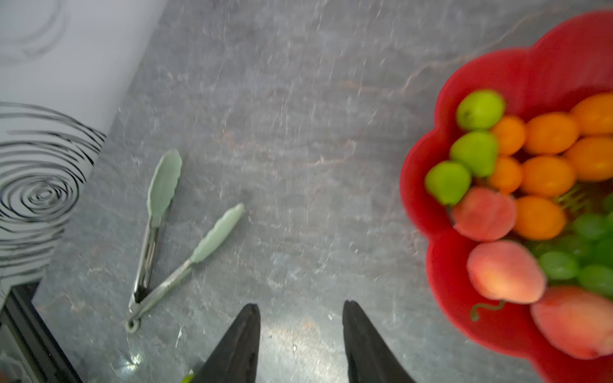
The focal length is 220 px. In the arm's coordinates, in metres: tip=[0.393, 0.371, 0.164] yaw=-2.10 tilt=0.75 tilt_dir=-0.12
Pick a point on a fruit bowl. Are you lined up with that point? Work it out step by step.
Fruit bowl: pixel (417, 205)
Where the gripper would land if lowered vertically: (346, 268)
Gap right in the image ≈ 0.069 m
Gap up in the image ≈ 0.055 m
Image right, in the arm's axes = (cos(yaw), sin(yaw)) = (cos(-2.10), sin(-2.10)) = (-0.505, -0.863)
Image up, in the arm's axes = (-sin(yaw), cos(yaw)) = (0.863, -0.505)
Move = gap right × image right + gap up × image up = 0.069 × (-0.505, -0.863) + 0.055 × (0.863, -0.505) = (0.013, -0.087) m
New position = tip + move = (0.393, 0.371) + (0.013, -0.087) = (0.406, 0.284) m
Length of the move = √(0.013² + (-0.087)²) = 0.088 m
Lined up (within 0.02 m)? 0.088 ≥ 0.02, so no
